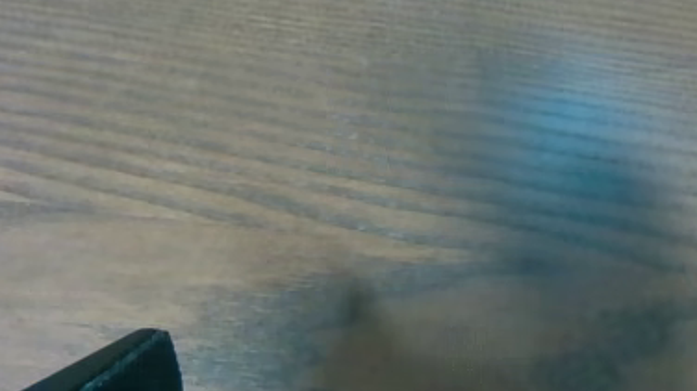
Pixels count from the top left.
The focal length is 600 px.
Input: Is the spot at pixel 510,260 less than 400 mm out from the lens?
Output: yes
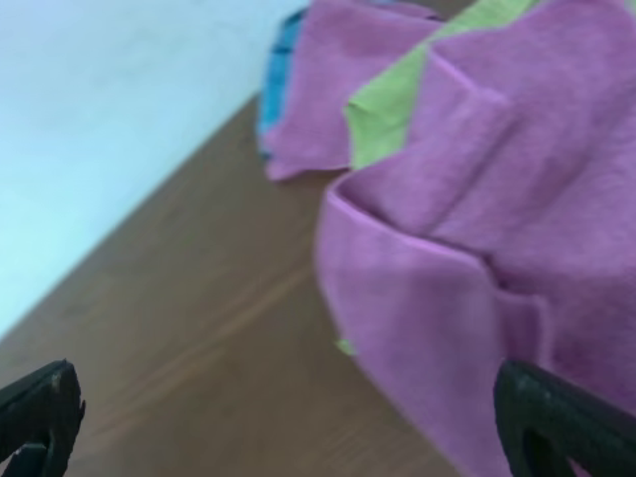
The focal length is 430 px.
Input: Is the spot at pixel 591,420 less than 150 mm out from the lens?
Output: yes
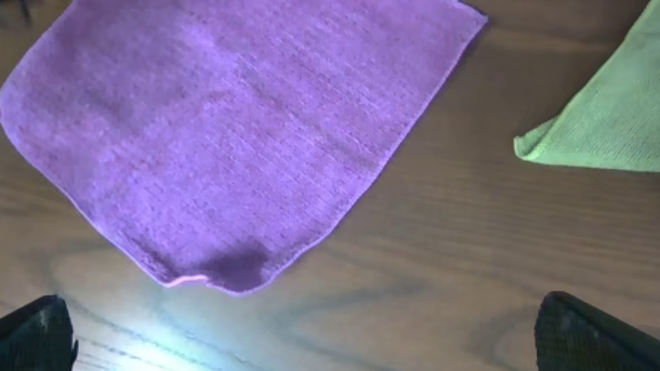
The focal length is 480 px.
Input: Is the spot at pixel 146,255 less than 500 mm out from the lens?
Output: yes
